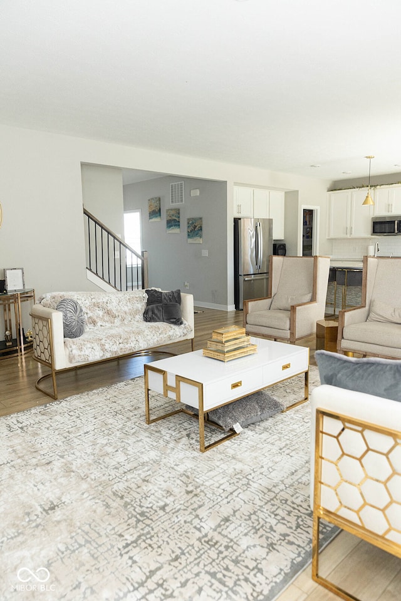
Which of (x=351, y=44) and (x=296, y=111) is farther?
(x=296, y=111)

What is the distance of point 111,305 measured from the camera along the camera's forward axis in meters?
4.57

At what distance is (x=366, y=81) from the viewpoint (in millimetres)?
3840

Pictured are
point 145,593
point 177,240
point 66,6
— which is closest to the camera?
point 145,593

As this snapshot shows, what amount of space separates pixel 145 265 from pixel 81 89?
10.2 feet

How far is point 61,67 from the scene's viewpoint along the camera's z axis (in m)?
3.41

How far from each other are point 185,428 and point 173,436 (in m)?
0.14

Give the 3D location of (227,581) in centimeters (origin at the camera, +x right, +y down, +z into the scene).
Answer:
(10, 107, 161)

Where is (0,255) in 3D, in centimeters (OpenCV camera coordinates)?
(-245, -55, 518)

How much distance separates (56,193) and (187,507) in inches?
183

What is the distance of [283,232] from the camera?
9.88 m

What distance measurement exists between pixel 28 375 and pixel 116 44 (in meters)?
3.08

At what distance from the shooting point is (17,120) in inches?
192

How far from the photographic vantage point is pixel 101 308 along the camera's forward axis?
14.7ft

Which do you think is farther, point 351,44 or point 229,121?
point 229,121

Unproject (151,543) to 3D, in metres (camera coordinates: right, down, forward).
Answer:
(-0.21, 1.04, 1.81)

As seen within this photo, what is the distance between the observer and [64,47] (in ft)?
10.0

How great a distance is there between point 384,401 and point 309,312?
11.5 feet

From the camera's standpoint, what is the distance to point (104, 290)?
20.5ft

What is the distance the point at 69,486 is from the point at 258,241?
22.2 feet

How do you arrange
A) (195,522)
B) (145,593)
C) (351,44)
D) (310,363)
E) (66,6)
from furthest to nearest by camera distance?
1. (310,363)
2. (351,44)
3. (66,6)
4. (195,522)
5. (145,593)

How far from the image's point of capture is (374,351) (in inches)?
155

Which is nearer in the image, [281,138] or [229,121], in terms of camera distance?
[229,121]
